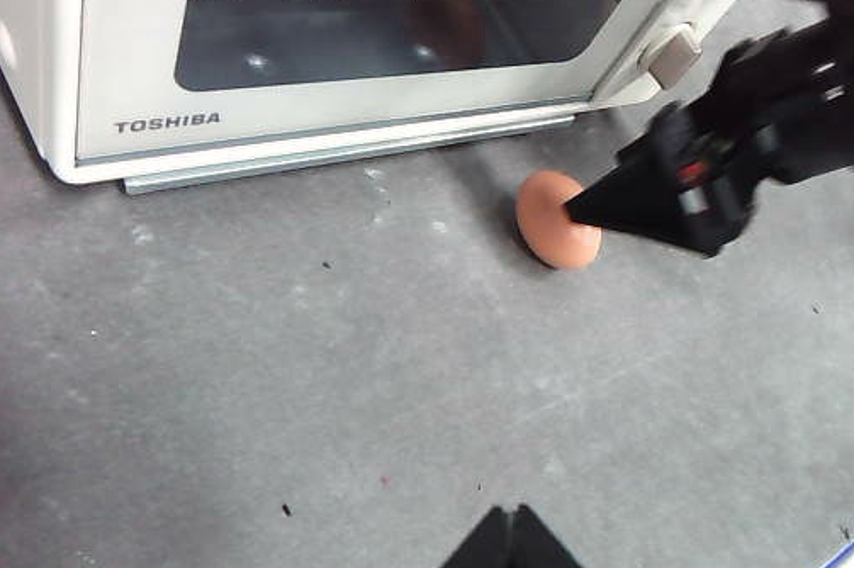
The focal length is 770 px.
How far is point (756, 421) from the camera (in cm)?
46.4
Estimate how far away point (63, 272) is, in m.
0.316
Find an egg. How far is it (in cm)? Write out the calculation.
Pixel: (564, 243)
Endpoints: (536, 173), (576, 268)
Size in the image = √((576 - 536)² + (268 - 173)²) = 103 px
True size ≈ 5.8 cm
Distance = focal length · true size / size in the image = 770 · 5.8 / 103 = 43.4 cm
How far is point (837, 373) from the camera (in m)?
0.523
